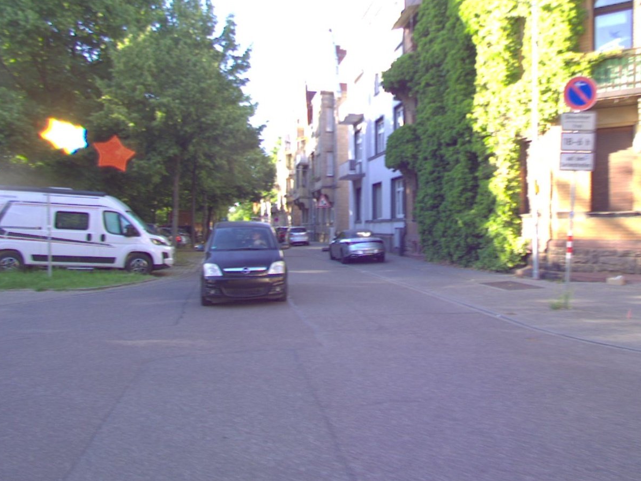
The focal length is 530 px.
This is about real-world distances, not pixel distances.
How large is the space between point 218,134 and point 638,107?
45.3 feet

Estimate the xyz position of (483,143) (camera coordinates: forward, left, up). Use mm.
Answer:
(16233, -5096, 2950)

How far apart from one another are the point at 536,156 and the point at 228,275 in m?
8.79

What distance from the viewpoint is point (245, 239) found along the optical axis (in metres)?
11.9

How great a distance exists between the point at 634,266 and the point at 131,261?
14023 mm

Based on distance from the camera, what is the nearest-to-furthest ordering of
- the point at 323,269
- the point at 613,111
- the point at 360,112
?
1. the point at 613,111
2. the point at 323,269
3. the point at 360,112

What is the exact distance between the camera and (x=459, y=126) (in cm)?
1794

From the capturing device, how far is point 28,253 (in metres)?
16.0

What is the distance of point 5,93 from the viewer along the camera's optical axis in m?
20.9

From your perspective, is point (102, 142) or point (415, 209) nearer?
point (415, 209)

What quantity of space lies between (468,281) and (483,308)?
3487 millimetres

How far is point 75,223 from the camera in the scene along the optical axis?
16635mm

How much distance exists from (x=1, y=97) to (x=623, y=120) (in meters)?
21.1

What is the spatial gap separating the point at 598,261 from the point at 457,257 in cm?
632

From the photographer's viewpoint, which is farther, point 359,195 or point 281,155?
point 281,155

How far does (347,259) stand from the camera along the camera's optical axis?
2140cm

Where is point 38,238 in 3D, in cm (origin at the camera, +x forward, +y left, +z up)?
(1646, 814, 5)

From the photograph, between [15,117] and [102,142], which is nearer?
[15,117]

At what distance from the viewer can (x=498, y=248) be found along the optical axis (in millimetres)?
15428

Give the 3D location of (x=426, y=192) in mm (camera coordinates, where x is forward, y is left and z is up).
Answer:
(20534, -4174, 1819)

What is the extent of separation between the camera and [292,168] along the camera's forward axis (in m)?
61.1

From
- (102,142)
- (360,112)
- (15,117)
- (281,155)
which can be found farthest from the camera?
(281,155)

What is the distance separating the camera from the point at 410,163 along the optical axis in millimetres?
24009
